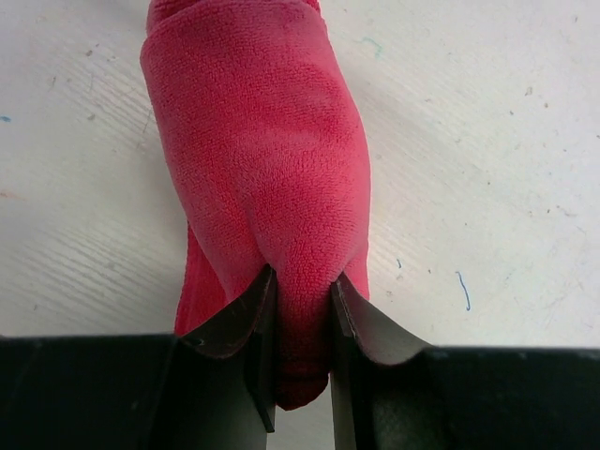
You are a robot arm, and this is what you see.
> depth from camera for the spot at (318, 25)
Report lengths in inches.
It's 5.8 inches away.
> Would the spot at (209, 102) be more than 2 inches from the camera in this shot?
Yep.
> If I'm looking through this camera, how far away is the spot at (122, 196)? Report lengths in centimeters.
Close to 18.0 centimeters.
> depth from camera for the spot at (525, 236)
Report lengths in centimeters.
Roughly 22.6 centimeters from the viewpoint.
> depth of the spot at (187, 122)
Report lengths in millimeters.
Maybe 137 millimeters.
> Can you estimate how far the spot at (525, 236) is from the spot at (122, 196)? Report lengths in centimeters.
I'd say 23.1 centimeters.
